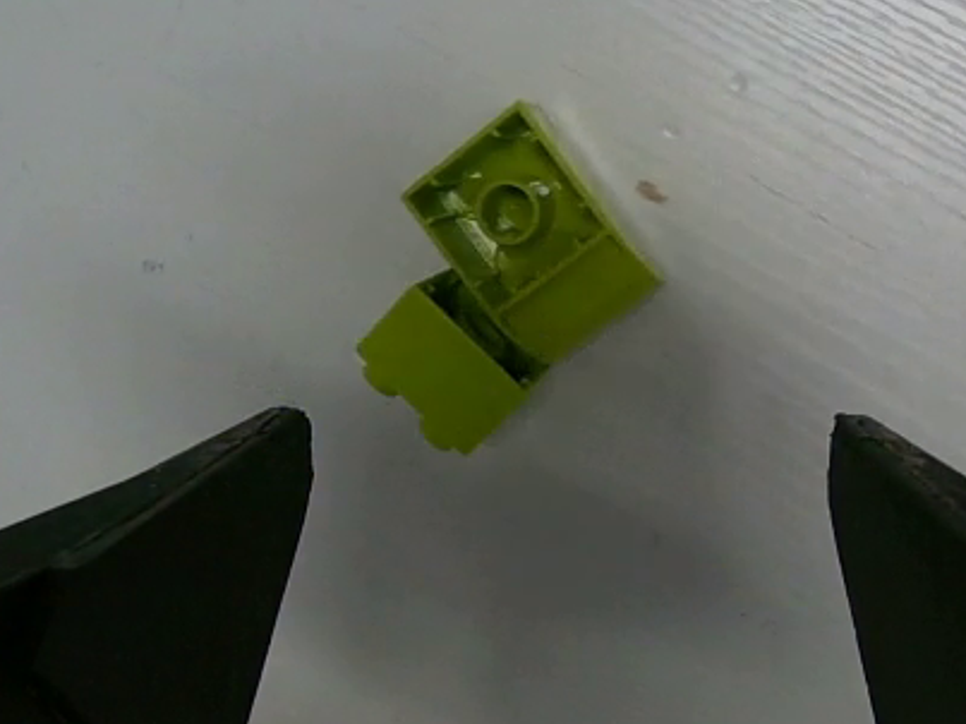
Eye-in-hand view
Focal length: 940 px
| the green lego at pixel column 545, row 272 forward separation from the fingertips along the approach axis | 0.047 metres |
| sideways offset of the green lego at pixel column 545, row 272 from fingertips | 0.006 metres to the left |
